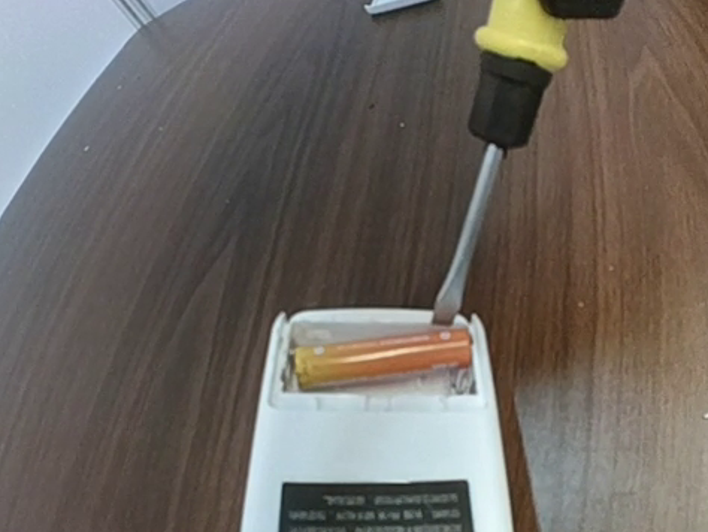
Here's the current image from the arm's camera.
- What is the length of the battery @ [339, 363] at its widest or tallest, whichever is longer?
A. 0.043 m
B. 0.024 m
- A. 0.043 m
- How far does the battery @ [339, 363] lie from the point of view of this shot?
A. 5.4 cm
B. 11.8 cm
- B. 11.8 cm
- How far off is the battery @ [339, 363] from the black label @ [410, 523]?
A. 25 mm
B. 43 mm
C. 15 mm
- B. 43 mm
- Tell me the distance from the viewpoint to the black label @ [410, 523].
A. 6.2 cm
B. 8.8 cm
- B. 8.8 cm
